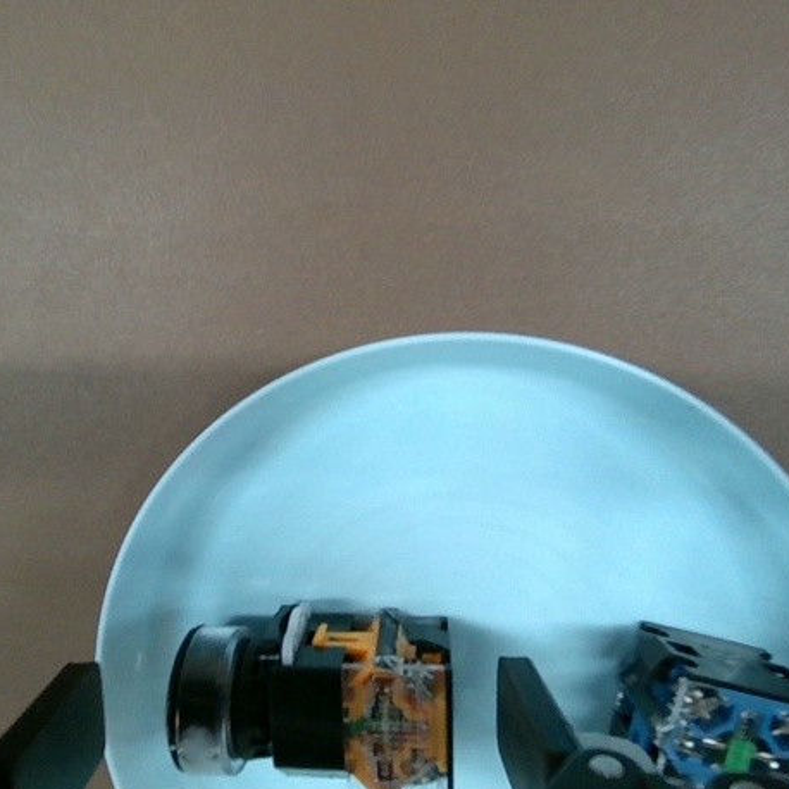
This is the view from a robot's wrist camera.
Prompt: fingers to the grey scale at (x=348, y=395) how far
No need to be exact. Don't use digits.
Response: Not visible.

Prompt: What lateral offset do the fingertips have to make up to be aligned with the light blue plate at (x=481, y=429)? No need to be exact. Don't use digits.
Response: Right by four centimetres.

